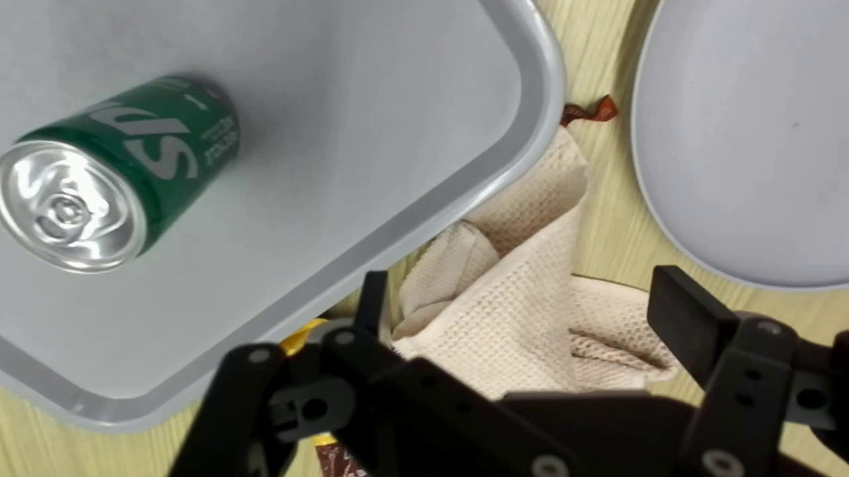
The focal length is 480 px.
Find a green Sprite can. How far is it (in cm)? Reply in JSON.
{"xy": [104, 174], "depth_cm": 16.8}
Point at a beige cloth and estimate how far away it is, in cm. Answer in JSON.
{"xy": [526, 326], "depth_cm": 26.7}
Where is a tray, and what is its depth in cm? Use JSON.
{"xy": [396, 93], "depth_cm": 26.0}
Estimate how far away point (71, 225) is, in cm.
17.7
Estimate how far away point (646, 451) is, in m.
0.08
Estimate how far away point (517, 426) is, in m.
0.08
